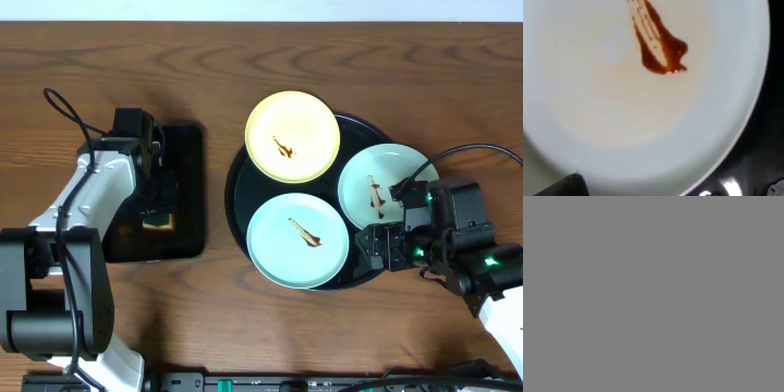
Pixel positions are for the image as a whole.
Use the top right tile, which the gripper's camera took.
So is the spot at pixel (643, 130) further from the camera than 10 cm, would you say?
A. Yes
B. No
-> A. Yes
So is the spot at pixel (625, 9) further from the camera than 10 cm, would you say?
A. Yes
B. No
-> A. Yes
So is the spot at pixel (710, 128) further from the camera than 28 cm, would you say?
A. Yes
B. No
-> B. No
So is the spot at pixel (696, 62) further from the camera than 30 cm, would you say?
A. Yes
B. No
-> B. No
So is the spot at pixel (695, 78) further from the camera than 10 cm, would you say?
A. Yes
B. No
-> A. Yes
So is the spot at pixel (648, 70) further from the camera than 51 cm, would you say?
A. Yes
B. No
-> B. No
